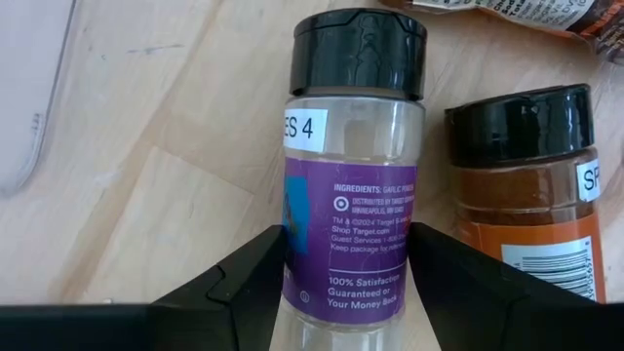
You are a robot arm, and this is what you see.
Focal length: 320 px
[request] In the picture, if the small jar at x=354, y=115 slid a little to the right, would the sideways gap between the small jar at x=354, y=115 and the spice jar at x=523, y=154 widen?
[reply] no
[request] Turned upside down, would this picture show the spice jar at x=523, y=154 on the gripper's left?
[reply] yes
